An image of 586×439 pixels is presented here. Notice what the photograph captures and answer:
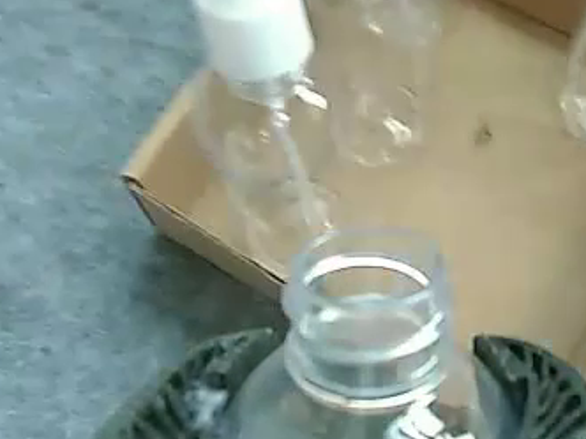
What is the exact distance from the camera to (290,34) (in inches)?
6.88

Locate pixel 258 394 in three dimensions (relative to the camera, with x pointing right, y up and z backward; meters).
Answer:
(-0.004, -0.023, -0.109)

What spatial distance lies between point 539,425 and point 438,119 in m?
0.206

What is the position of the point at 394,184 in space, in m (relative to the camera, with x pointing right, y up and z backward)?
(0.036, 0.013, -0.283)

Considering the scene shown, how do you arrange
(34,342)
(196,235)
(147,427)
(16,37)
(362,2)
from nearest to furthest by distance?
(147,427) < (362,2) < (196,235) < (34,342) < (16,37)

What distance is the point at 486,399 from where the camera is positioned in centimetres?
10.5

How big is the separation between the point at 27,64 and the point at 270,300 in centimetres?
13.4

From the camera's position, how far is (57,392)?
0.267 m

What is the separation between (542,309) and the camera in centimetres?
26.0

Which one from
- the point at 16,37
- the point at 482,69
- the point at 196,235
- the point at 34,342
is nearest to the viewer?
the point at 196,235

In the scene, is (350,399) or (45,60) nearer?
(350,399)

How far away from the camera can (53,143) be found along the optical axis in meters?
0.303

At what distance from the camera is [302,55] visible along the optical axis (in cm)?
18.2

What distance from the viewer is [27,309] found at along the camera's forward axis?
279 millimetres

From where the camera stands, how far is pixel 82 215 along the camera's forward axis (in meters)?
0.290

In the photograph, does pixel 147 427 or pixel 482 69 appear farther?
pixel 482 69

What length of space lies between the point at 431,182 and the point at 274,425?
0.616ft

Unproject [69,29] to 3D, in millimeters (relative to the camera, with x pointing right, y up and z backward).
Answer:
(-85, 74, -322)

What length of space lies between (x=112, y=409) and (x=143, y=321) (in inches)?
1.15

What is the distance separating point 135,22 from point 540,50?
0.520ft

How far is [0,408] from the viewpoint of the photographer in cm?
26.7

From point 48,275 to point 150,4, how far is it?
0.114 metres

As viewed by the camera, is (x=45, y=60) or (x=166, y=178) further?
(x=45, y=60)
